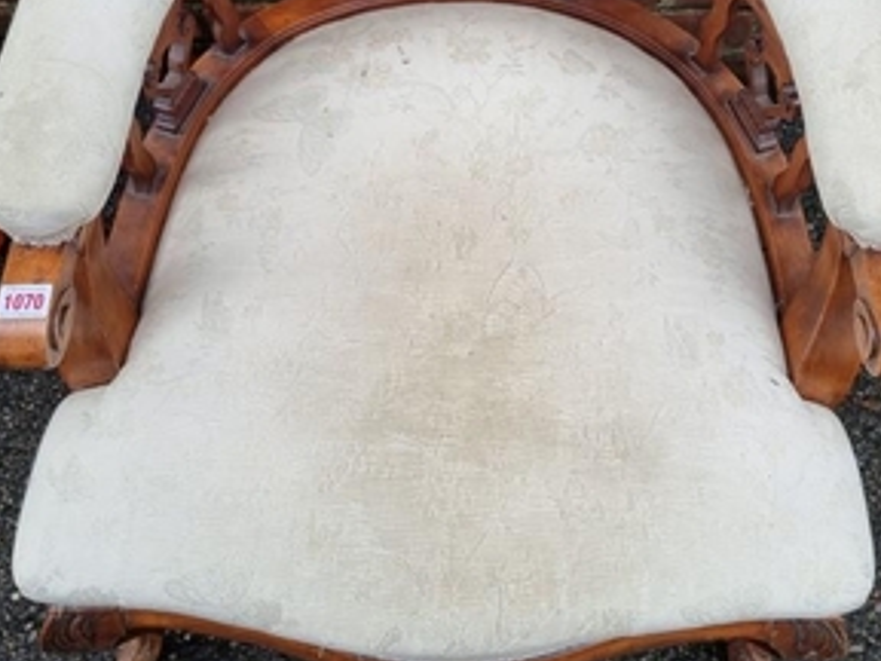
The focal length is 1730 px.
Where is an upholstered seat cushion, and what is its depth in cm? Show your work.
Location: (451, 365)
Opposite edges: (59, 408), (775, 341)
Size in pixels = √((775 - 59)² + (408 - 341)²) = 719 px
Actual size ≈ 47.6 cm
Distance from the camera = focal length × actual size / size in pixels = 1730 × 47.6 / 719 = 114.5 cm
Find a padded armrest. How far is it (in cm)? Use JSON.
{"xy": [854, 68], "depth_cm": 105.6}
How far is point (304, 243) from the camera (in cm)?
119.6
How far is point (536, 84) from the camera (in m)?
1.262
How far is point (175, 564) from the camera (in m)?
1.094
